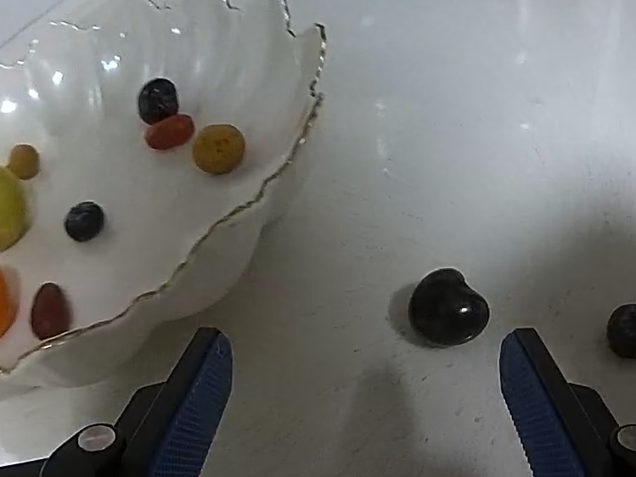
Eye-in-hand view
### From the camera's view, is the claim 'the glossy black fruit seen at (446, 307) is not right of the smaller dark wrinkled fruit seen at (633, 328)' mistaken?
No

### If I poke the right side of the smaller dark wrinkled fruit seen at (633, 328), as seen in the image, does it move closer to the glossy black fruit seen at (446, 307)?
Yes

